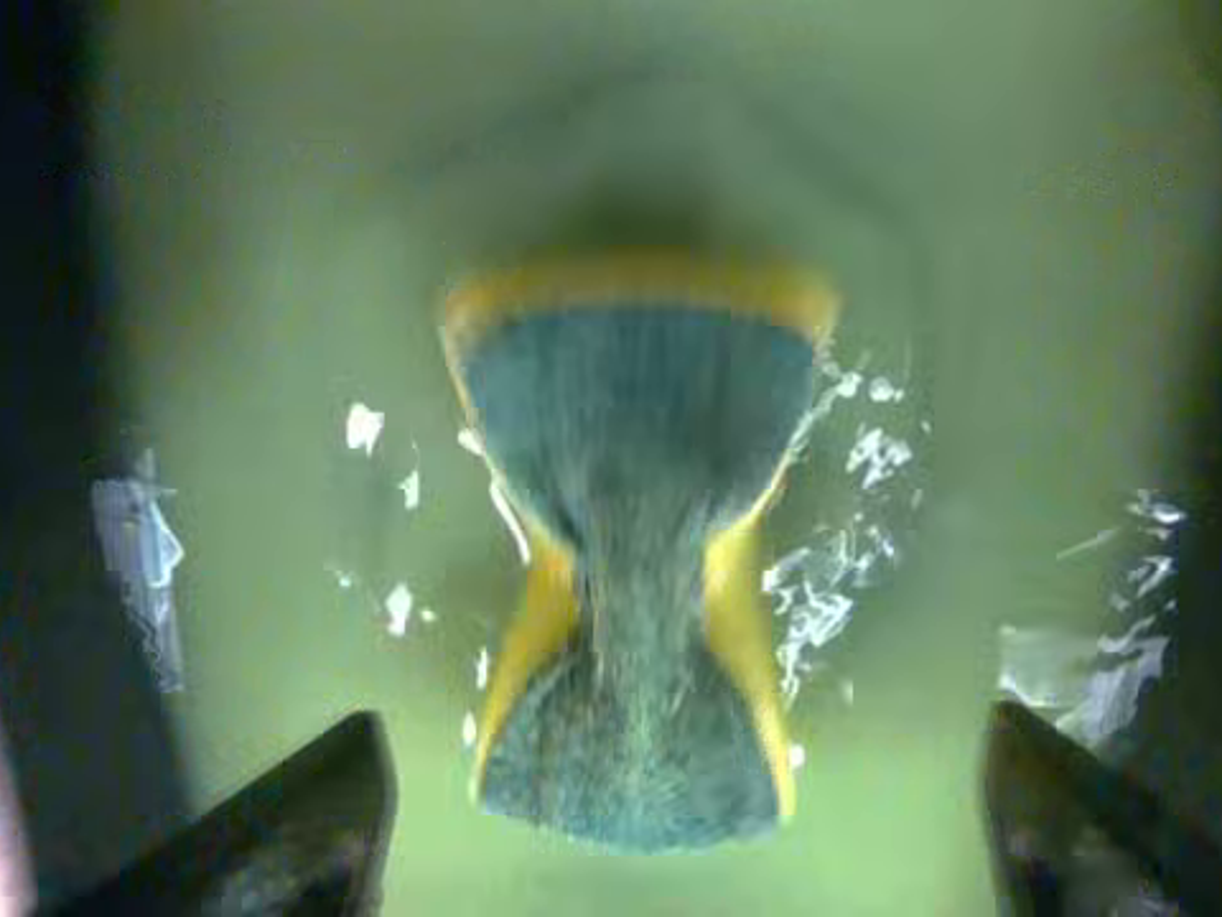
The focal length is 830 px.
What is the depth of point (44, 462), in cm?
14.9
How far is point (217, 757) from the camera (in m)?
0.168
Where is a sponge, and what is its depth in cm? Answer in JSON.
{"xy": [635, 587], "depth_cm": 12.5}
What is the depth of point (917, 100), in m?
0.127
